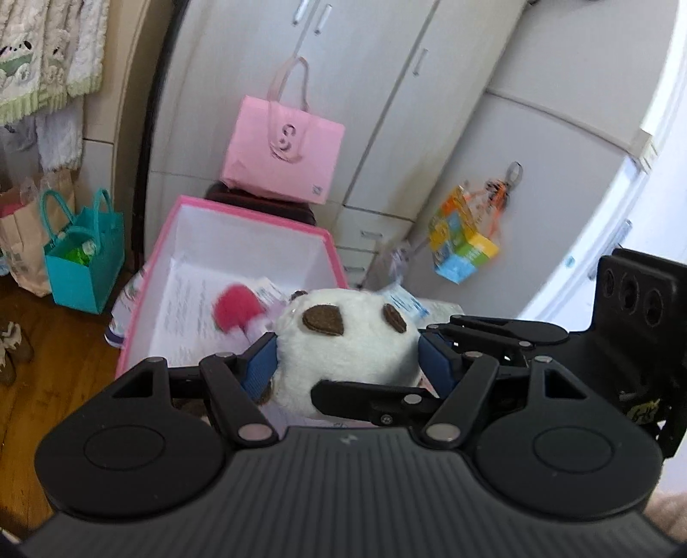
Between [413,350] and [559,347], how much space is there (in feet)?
0.33

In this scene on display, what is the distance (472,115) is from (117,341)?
53.12 inches

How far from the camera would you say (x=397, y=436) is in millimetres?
58

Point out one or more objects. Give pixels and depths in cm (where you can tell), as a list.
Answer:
- panda [344, 344]: 13.3 cm
- teal bag [84, 258]
- open pink box [241, 258]: 41.8 cm

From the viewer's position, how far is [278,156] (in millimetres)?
849

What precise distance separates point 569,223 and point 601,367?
2.470 ft

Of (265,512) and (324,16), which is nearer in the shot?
(265,512)

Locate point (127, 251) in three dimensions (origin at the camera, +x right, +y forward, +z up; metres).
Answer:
(-0.860, 1.050, 0.051)

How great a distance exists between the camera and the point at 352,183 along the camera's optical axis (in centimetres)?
112.6

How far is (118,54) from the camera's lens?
2.101 ft

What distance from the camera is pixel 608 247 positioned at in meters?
0.70

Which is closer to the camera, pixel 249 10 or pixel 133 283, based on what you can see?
pixel 133 283

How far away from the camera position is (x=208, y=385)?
0.08 m

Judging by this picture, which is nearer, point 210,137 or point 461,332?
point 461,332

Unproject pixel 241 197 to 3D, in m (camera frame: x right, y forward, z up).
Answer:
(-0.303, 0.881, 0.195)

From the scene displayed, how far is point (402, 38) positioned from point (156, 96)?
790 millimetres

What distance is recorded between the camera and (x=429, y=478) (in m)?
0.05

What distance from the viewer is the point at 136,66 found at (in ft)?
2.39
